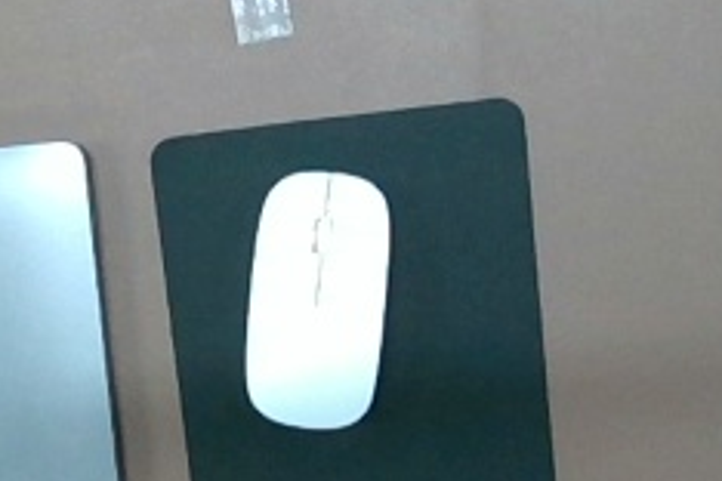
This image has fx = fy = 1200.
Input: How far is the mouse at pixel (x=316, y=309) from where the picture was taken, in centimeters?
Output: 51.0 cm or so.
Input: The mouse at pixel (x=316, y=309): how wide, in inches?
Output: The mouse at pixel (x=316, y=309): about 2.2 in.
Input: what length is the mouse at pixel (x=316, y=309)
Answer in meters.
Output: It's 0.109 m long.
